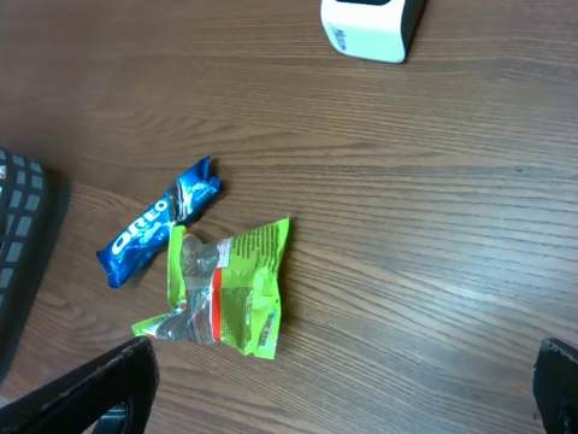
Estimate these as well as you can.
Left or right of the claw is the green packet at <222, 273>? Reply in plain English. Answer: In the photo, the green packet at <222, 273> is found to the left of the gripper.
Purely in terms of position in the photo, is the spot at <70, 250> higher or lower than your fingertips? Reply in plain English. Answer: The spot at <70, 250> is higher in the photo.
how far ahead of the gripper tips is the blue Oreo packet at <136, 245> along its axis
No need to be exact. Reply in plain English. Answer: The blue Oreo packet at <136, 245> lies ahead of the gripper tips, along the gripper axis, by 33 centimeters.
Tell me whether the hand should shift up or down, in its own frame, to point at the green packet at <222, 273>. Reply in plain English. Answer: To aim directly at the green packet at <222, 273>, the end effector must shift, in its own frame, down.
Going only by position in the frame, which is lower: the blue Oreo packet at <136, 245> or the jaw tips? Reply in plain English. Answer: The jaw tips are lower in the frame.
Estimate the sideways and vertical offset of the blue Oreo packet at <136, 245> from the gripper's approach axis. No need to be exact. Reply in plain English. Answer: Aligning the claw with the blue Oreo packet at <136, 245> in the gripper frame takes 25 centimeters left and 15 centimeters down.
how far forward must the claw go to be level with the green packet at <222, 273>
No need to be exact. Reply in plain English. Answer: The along-axis distance from the fingertips to the green packet at <222, 273> works out to 25 centimeters.
